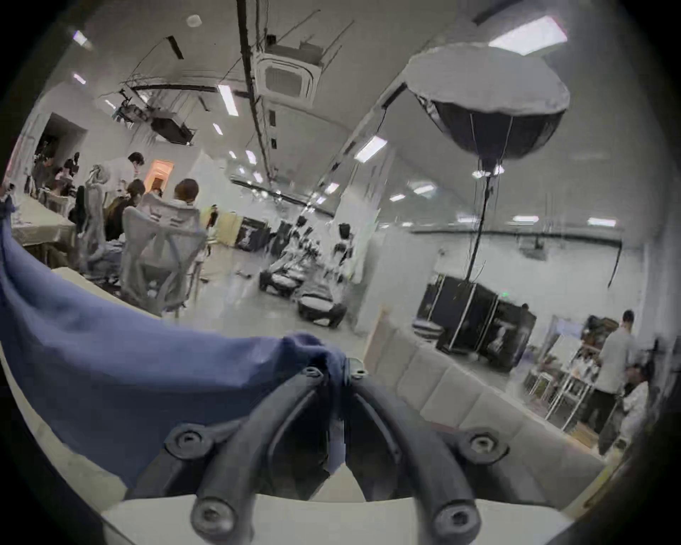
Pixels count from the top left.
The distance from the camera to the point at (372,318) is 3.08 m.
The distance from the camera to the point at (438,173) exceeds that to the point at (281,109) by 1.07 m.
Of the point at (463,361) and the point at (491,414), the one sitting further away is the point at (463,361).
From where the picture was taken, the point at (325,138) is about 5.57 m away.
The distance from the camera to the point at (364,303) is 3.04 m.
